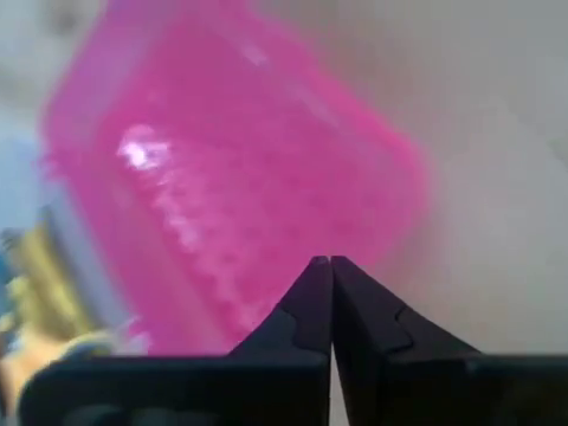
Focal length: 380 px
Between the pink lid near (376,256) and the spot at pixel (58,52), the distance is 30.5 centimeters.
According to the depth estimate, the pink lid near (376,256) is 16.2 centimeters from the camera.
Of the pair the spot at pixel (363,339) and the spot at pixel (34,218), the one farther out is the spot at pixel (34,218).
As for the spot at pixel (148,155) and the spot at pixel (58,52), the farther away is the spot at pixel (58,52).
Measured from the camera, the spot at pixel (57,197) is 26.9 centimeters away.
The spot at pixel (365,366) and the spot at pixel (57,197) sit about 26.5 centimeters from each other.
